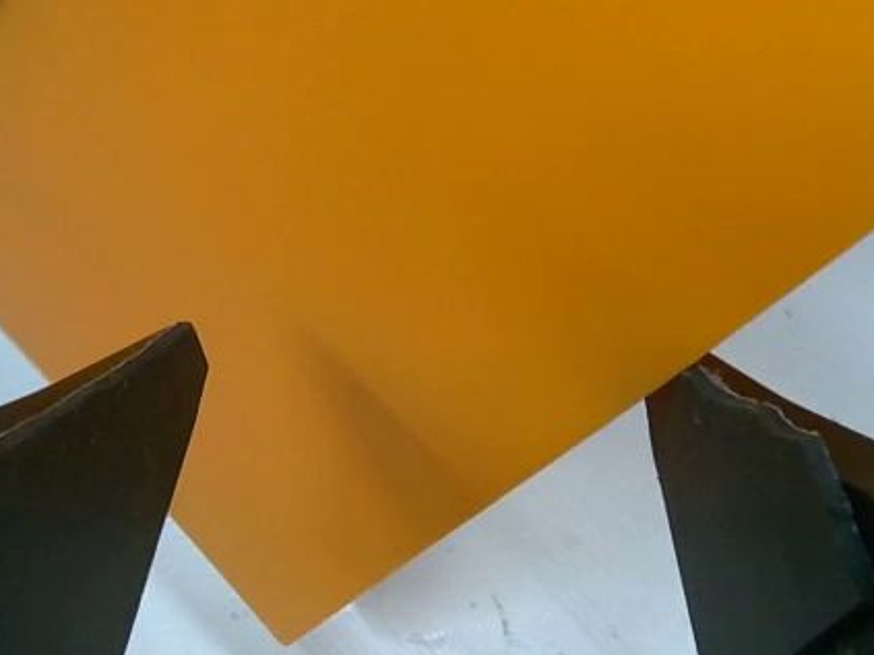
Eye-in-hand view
What advance is still needed to bring the fingertips level with the orange sheet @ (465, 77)?

3.2 cm.

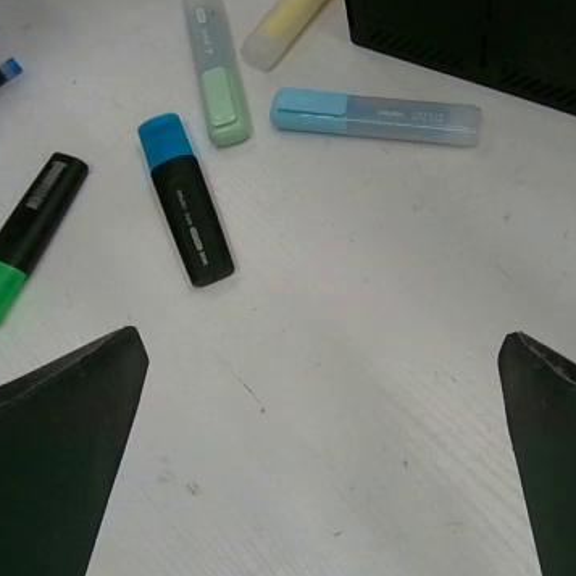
What advance is still needed to bring the fingertips level with the blue-capped black highlighter @ (176, 175)?

17.8 cm.

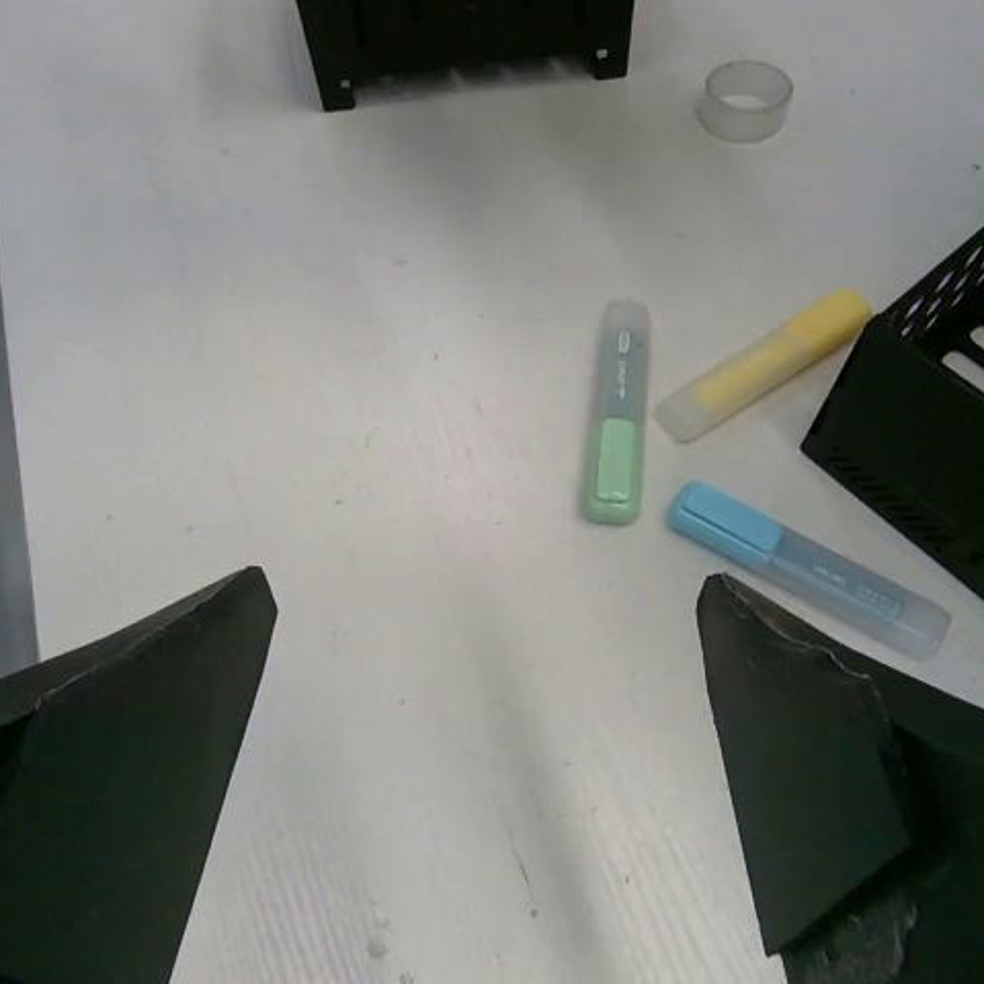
What advance is still needed to bring the fingertips level with the green pen?

15.0 cm.

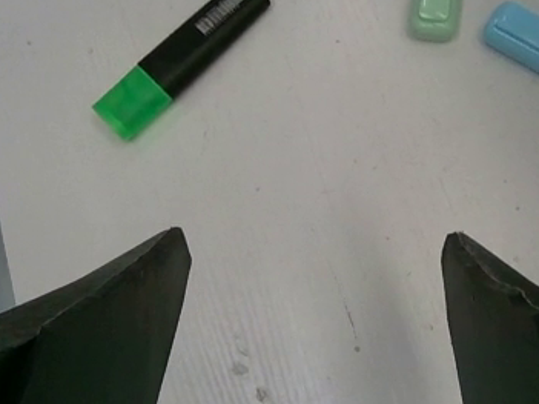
What advance is still needed to bring the fingertips level with the pale green highlighter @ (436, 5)?

16.9 cm.

